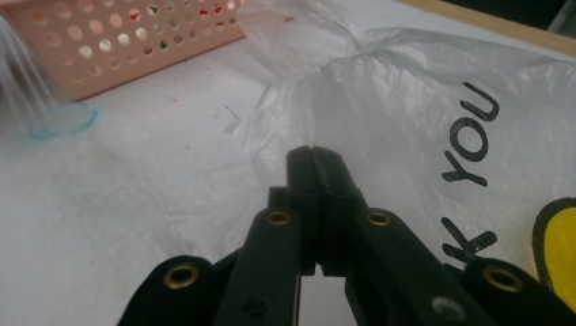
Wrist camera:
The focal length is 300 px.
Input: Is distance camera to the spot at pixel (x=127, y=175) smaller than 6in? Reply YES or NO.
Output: NO
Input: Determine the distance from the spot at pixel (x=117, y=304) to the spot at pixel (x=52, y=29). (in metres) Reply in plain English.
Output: The direct distance between the spot at pixel (x=117, y=304) and the spot at pixel (x=52, y=29) works out to 0.190m.
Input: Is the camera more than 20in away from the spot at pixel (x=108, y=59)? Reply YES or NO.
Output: NO
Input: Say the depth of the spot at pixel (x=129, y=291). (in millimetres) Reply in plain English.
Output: The spot at pixel (x=129, y=291) sits 145mm from the camera.
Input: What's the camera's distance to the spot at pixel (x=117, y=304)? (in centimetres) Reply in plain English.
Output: Seen from the camera, the spot at pixel (x=117, y=304) lies at a depth of 14.0cm.
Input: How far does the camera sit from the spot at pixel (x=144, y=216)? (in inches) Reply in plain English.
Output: In this image, the depth of the spot at pixel (x=144, y=216) is roughly 6.8in.
